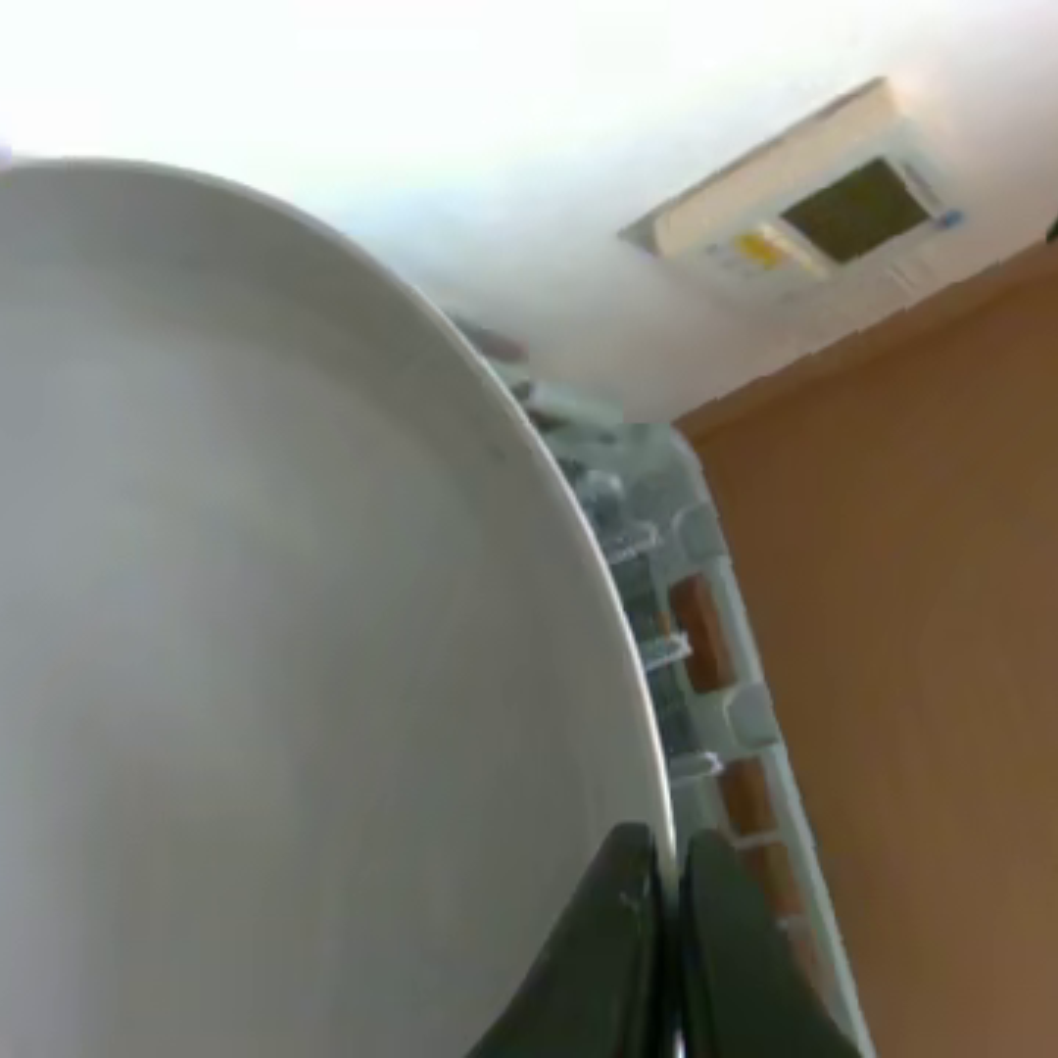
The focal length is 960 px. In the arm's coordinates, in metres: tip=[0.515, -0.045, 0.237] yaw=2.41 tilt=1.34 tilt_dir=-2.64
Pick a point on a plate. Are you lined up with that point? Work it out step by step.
Plate: at (116, 648)
Where the gripper would land, going straight down: (123, 1018)
Gap right in the image ≈ -0.027 m
Gap up in the image ≈ 0.045 m
Image right, in the arm's axes = (cos(yaw), sin(yaw)) = (cos(2.41), sin(2.41)) = (-0.744, 0.668)
Image up, in the arm's axes = (-sin(yaw), cos(yaw)) = (-0.668, -0.744)
Move = gap right × image right + gap up × image up = -0.027 × (-0.744, 0.668) + 0.045 × (-0.668, -0.744) = (-0.010, -0.052) m
New position = tip + move = (0.515, -0.045) + (-0.010, -0.052) = (0.505, -0.097) m
Distance to move = √((-0.010)² + (-0.052)²) = 0.053 m
Lined up (within 0.02 m)? 0.053 ≥ 0.02, so no
